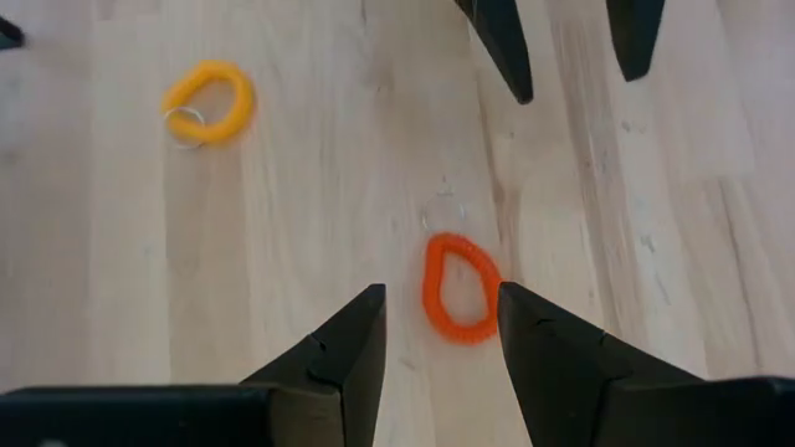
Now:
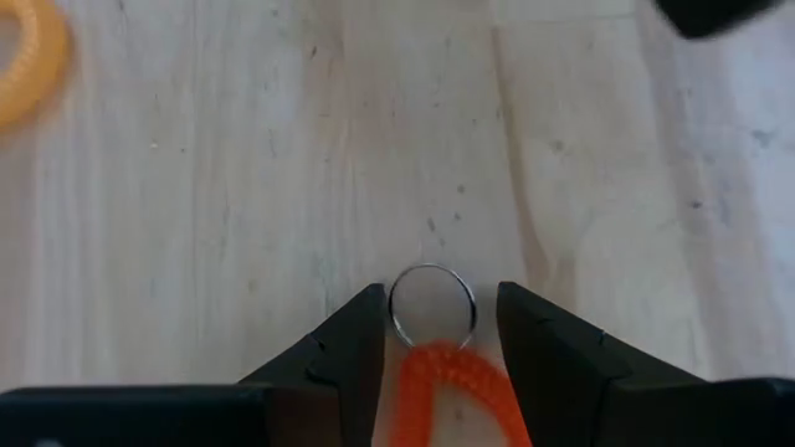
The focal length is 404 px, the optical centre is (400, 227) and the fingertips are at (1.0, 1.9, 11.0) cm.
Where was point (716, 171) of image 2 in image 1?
[600, 145]
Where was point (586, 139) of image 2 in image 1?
[527, 131]
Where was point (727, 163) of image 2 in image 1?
[606, 140]
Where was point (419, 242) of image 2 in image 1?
[438, 187]
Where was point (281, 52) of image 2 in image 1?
[362, 92]
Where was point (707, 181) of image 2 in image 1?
[594, 150]
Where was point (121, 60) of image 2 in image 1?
[278, 101]
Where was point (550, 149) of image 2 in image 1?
[507, 138]
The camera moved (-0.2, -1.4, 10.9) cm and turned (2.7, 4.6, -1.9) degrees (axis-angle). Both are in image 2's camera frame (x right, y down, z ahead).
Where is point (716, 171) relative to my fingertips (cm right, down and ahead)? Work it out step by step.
Match in image 1: (600, 145)
Lens distortion: small
Corrected for the turn = (600, 145) rotated by (-2.7, -4.6, 1.9) degrees = (562, 173)
Parallax in x = 562 - 716 = -154 px
Pixels from centre = 562 - 400 = 162 px
Depth = (focal length * move right - pixels from centre * move ahead) / parallax = (404 * (-0.2) - 162 * 10.9) / (-154) = (-80.8 - 1765.8) / (-154) = -1846.6 / (-154) = 12.0 cm
Right of the camera = (x - centre x) * depth / focal length = (716 - 400) * 12.0 / 404 = 9.4 cm
Down from the camera = (y - centre y) * depth / focal length = (171 - 227) * 12.0 / 404 = -1.7 cm
From the fingertips = (right, down, depth) - fingertips = (9.4, -1.7, 12.0) - (1.0, 1.9, 11.0) = (8.4, -3.6, 1.0) cm
Between the fingers? no
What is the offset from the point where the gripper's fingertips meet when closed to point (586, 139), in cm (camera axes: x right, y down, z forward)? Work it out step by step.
Match in image 1: (527, 131)
Lens distortion: small
Corrected for the turn = (527, 131) rotated by (-2.7, -4.6, 1.9) degrees = (494, 156)
Parallax in x = 494 - 586 = -92 px
Pixels from centre = 494 - 400 = 94 px
Depth = (focal length * move right - pixels from centre * move ahead) / parallax = (404 * (-0.2) - 94 * 10.9) / (-92) = (-80.8 - 1024.6) / (-92) = -1105.4 / (-92) = 12.0 cm
Right of the camera = (x - centre x) * depth / focal length = (586 - 400) * 12.0 / 404 = 5.5 cm
Down from the camera = (y - centre y) * depth / focal length = (139 - 227) * 12.0 / 404 = -2.6 cm
From the fingertips = (right, down, depth) - fingertips = (5.5, -2.6, 12.0) - (1.0, 1.9, 11.0) = (4.5, -4.5, 1.0) cm
Between the fingers? no
